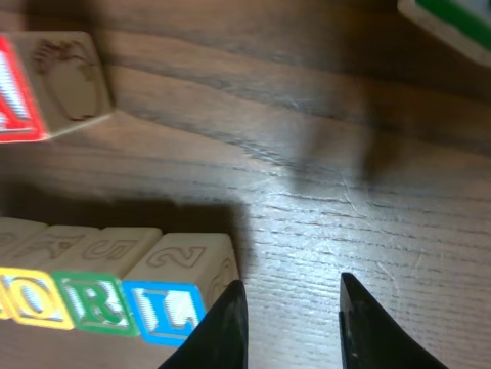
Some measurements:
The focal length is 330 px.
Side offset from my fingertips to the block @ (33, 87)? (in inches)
Left: 2.7 in.

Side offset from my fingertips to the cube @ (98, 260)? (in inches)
Left: 2.7 in.

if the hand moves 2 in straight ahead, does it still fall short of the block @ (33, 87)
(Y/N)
N.

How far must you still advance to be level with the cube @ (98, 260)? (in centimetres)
Approx. 2.7 cm.

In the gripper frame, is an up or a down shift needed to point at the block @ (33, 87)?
Up.

